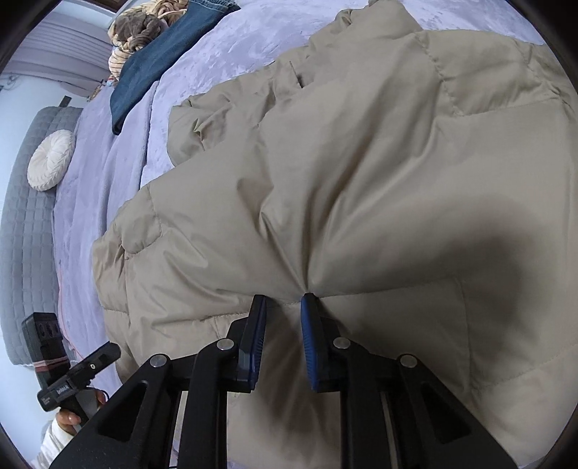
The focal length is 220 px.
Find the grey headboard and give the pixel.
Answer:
(22, 235)

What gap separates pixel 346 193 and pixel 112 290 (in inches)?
8.74

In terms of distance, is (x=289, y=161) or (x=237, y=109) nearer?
(x=289, y=161)

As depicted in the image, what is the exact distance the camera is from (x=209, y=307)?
0.133 metres

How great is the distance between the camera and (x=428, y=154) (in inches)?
3.71

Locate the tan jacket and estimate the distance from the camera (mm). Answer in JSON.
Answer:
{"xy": [361, 173], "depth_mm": 101}

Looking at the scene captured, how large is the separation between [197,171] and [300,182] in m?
0.078

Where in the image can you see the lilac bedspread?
[217, 54]

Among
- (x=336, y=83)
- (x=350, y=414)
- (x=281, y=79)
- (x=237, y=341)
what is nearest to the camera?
(x=350, y=414)

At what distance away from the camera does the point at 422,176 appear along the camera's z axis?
0.305 feet

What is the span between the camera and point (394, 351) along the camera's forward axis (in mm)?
99

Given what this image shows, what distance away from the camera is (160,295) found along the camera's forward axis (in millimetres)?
135

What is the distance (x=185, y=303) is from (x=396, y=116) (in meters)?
0.170

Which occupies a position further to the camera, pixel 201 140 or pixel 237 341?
pixel 201 140

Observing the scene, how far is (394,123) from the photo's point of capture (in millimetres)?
95

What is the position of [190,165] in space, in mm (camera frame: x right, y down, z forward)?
(-69, -60, 148)

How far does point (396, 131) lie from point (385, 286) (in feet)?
0.271

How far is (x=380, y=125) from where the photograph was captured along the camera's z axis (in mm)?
97

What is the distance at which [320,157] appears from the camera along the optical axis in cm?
10.4

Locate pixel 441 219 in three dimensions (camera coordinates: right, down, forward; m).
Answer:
(0.075, -0.012, 0.086)

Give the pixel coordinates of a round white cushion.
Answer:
[51, 161]
